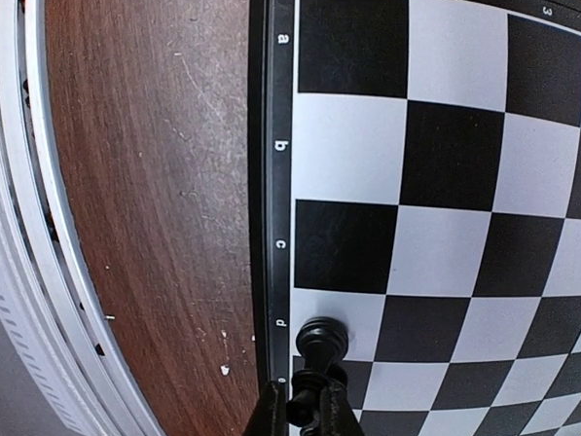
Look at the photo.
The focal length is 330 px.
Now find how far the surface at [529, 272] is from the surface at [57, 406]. Estimated: 0.348 m.
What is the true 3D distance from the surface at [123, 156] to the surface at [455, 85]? It comes to 0.125 m.
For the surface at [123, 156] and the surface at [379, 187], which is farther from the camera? The farther one is the surface at [123, 156].
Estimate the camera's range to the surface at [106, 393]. Looks like 0.186 m.
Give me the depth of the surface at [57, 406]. Looks like 0.210 m.
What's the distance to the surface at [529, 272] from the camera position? The surface at [529, 272] sits about 0.095 m away.
